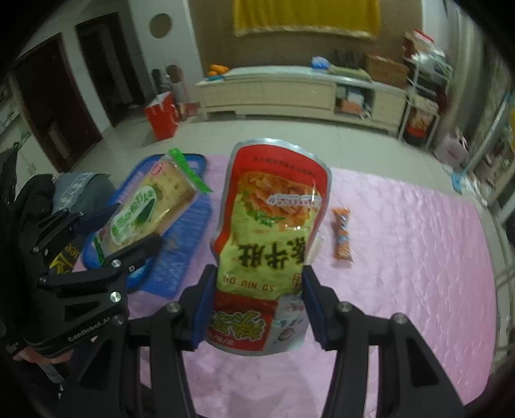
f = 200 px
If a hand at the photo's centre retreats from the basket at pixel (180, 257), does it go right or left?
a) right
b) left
a) right
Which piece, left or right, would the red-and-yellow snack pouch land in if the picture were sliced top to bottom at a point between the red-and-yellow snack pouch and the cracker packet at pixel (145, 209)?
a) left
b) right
b) right
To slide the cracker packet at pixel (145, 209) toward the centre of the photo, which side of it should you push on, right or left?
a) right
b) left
b) left
